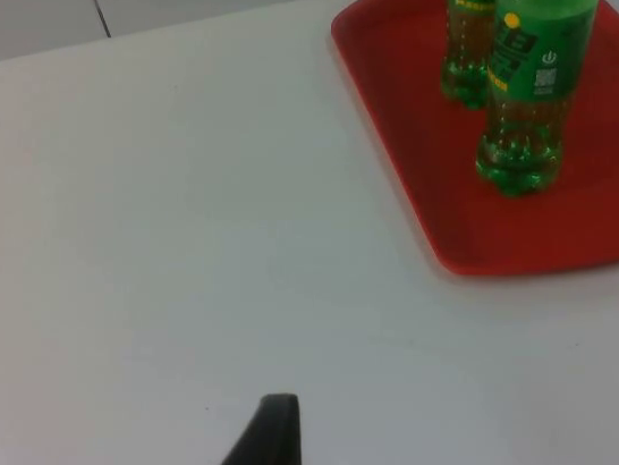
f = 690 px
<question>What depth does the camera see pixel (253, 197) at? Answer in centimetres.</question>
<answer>Around 56.3 centimetres.</answer>
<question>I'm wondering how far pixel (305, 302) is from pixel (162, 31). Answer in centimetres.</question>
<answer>approx 38.9 centimetres</answer>
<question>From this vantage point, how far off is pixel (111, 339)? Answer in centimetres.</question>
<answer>The camera is 48.7 centimetres from pixel (111, 339).</answer>
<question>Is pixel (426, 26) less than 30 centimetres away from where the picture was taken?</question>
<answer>No.</answer>
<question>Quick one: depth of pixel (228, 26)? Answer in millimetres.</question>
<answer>732 millimetres from the camera.</answer>
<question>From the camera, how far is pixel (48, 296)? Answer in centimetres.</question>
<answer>I'd estimate 51.8 centimetres.</answer>
